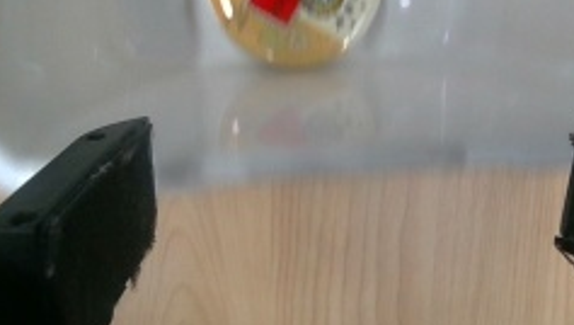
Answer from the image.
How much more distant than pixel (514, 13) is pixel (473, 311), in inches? 2.1 inches
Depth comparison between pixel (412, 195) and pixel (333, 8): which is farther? pixel (412, 195)
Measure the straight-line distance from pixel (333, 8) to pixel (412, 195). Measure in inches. 4.3 inches
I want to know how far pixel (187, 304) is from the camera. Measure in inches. 10.4 inches
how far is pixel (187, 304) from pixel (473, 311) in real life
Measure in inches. 6.0 inches
